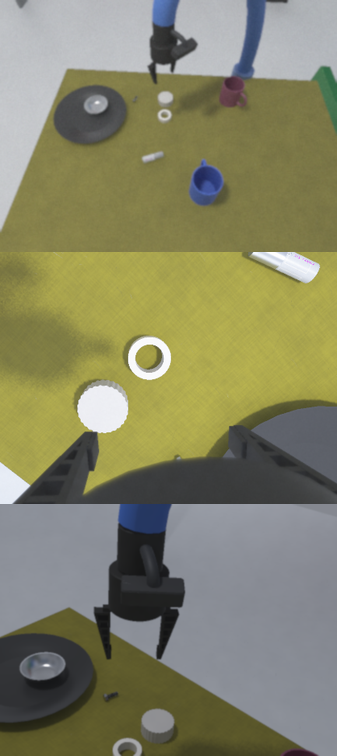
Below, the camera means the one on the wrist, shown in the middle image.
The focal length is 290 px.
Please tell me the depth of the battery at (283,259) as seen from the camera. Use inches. Approx. 12.2 inches.
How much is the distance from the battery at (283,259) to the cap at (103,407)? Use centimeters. Approx. 24.2 centimeters.
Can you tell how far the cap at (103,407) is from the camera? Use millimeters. Approx. 316 millimeters.
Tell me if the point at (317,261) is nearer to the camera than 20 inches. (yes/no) Yes.
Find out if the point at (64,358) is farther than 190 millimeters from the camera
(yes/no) Yes.
